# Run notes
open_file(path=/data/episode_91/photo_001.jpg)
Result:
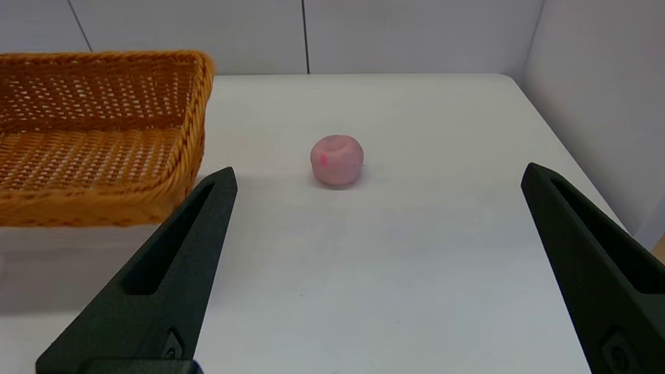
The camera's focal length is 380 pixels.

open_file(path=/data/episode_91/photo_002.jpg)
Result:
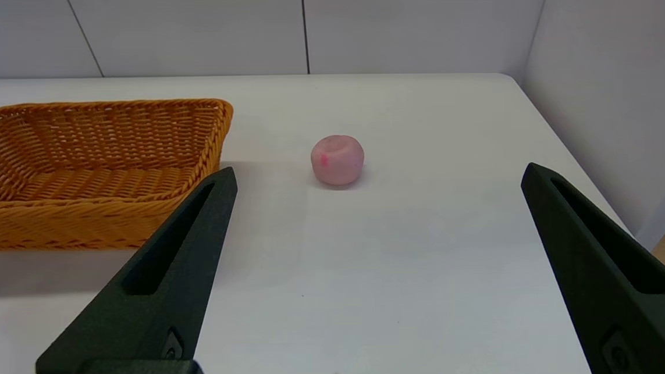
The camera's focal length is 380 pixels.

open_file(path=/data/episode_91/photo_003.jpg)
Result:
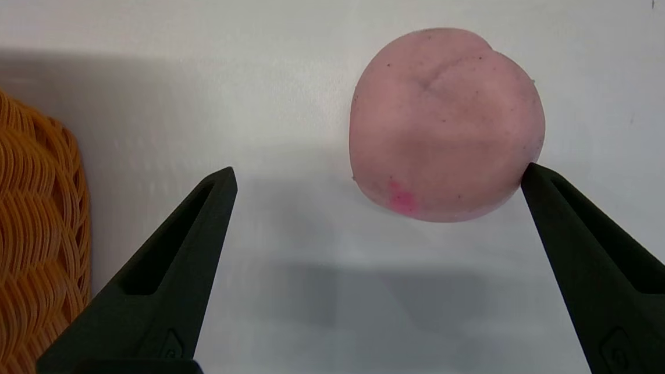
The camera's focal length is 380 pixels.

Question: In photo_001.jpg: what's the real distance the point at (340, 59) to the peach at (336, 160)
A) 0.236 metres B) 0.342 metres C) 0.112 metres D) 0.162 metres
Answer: B

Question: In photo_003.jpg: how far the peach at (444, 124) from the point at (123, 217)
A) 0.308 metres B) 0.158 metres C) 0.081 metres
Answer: B

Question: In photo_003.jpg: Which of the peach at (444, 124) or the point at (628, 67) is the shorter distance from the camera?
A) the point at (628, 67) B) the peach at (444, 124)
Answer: B

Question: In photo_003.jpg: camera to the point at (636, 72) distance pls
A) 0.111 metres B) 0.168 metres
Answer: B

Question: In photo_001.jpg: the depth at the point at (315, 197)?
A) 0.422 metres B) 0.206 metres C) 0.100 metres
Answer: A

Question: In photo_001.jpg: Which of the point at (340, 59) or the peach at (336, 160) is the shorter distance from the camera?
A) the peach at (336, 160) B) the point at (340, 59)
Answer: A

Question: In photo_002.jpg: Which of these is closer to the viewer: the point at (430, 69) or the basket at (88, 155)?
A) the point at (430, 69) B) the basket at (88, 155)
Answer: B

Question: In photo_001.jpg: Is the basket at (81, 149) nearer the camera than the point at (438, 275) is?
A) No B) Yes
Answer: A

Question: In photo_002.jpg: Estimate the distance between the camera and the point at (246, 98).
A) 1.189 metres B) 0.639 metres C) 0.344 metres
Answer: B

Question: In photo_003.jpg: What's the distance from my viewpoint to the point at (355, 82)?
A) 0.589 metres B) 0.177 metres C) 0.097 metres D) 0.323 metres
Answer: B

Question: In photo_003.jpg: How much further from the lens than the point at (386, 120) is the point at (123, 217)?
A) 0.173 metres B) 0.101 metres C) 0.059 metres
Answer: C

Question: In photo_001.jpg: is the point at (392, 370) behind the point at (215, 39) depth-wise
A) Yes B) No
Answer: B

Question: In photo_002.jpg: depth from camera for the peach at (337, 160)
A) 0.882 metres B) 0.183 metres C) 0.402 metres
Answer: C

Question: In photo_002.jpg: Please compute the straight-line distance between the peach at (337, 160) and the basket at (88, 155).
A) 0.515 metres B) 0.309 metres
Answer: B

